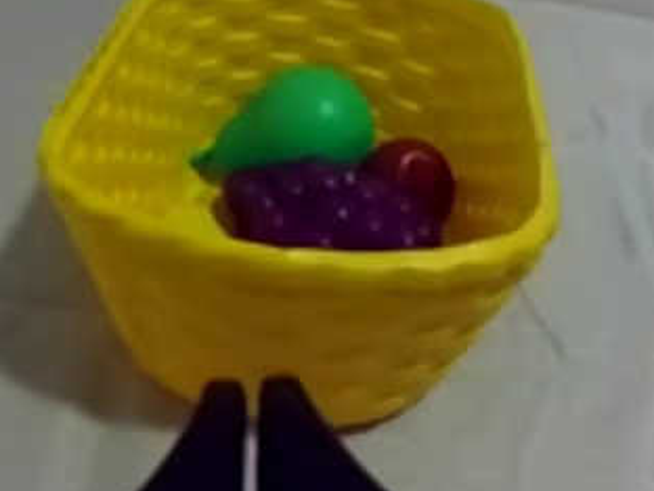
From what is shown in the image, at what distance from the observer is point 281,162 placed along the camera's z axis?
0.385 metres

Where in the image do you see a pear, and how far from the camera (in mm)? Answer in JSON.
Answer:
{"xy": [294, 118], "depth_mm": 389}

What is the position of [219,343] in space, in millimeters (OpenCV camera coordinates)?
(-36, 33, 270)

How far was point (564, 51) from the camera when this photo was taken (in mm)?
584

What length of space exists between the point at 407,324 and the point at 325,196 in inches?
3.80

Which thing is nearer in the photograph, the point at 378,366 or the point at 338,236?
the point at 378,366

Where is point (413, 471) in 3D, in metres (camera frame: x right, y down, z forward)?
(0.036, 0.090, 0.316)

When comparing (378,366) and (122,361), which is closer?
(378,366)

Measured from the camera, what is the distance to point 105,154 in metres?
0.327

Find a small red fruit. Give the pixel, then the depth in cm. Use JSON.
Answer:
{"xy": [413, 171], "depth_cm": 38.4}

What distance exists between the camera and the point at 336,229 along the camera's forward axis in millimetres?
334

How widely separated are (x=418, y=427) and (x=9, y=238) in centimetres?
21.6

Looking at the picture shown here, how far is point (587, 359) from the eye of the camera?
0.362 meters

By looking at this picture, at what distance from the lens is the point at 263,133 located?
396 millimetres

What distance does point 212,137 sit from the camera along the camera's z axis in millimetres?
426

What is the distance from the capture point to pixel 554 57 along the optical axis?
1.878ft

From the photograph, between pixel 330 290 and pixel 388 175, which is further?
pixel 388 175

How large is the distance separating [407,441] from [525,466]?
0.050 m

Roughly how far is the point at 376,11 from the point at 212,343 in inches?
8.69
